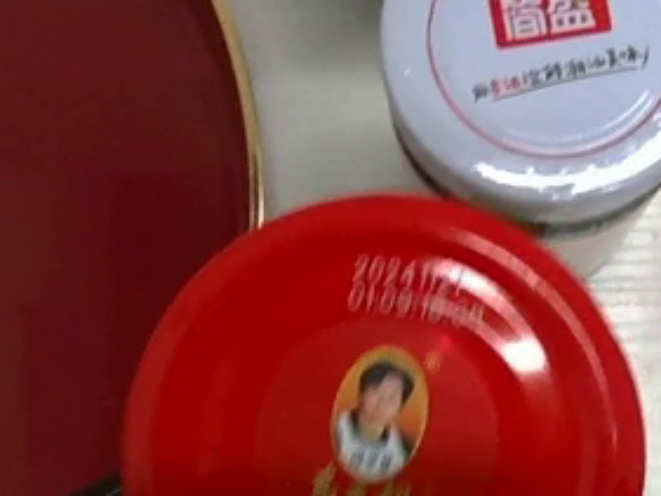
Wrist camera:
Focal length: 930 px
Query: What's the depth to the red-lidded jar at x=384, y=452? Give it in mm. Answer in JSON.
Result: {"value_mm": 110}
Query: For this image, determine the depth of the surface at x=255, y=483. Give it in mm. Answer in JSON.
Result: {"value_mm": 111}
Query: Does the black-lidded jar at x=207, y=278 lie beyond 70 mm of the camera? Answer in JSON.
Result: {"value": null}
Query: Depth check: which is nearer the camera, the surface at x=641, y=43 or the surface at x=626, y=370? Answer in JSON.
Result: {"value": "surface at x=626, y=370"}
Query: Judge whether the white-lidded jar at x=553, y=43 lies more than 90 mm away from the camera. Answer in JSON.
Result: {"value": true}
